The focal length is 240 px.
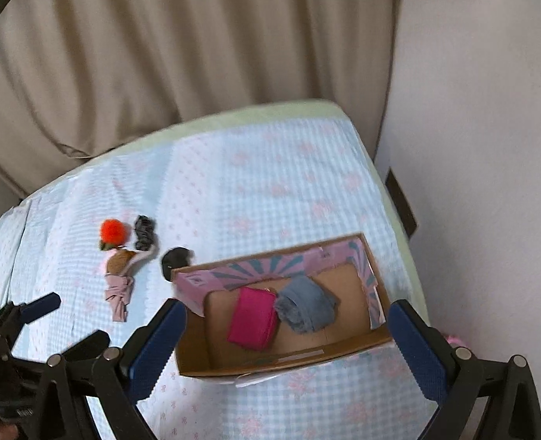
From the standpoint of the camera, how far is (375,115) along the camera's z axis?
2.307 ft

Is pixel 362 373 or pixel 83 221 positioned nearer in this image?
pixel 362 373

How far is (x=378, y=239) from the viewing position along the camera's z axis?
1.359 feet

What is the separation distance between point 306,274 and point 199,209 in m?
0.29

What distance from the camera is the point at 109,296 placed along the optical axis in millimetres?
423

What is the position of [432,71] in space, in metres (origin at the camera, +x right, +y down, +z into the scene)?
(0.363, -0.354, 0.377)

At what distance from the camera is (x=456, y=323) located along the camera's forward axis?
39.4 cm

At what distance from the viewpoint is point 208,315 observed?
1.276 feet

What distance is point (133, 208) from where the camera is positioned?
577mm

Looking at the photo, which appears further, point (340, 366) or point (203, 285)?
point (203, 285)

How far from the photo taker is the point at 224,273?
36.2cm

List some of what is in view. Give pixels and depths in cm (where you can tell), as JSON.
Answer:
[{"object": "bed", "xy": [254, 170], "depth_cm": 56.6}, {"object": "white wall", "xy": [498, 162]}, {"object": "grey rolled cloth", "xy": [305, 308], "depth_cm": 31.6}, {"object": "open cardboard box", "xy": [377, 340], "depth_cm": 25.2}, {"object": "orange plush fruit", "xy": [113, 230], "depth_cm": 49.4}, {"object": "dark speckled sock", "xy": [145, 232], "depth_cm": 49.5}]

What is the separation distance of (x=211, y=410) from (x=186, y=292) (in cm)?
20.9

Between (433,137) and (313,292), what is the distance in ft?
1.53

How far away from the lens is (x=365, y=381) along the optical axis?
0.29m

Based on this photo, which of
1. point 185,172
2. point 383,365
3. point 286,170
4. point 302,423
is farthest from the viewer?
point 185,172

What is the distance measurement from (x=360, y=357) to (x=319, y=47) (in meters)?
0.85

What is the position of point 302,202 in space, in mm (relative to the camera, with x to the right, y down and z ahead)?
(66, -35, 490)
